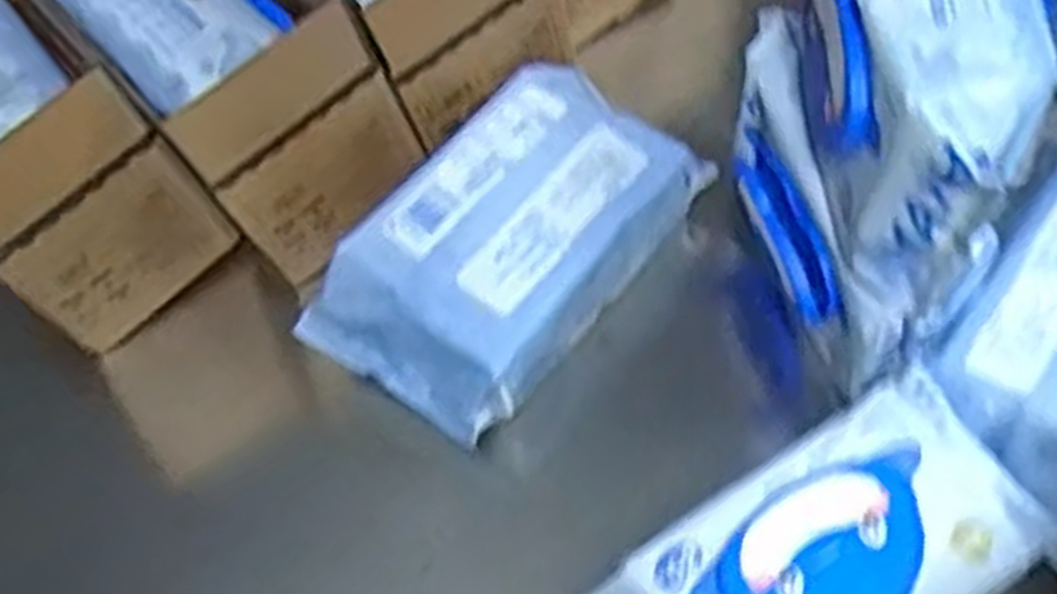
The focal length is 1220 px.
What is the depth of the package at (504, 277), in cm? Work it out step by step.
Opposite edges: (622, 111), (375, 382)
Physical size ≈ 18.6 cm
Apparent size = √((622 - 375)² + (382 - 111)²) = 367 px
Distance = focal length · physical size / apparent size = 1220 · 18.6 / 367 = 61.8 cm
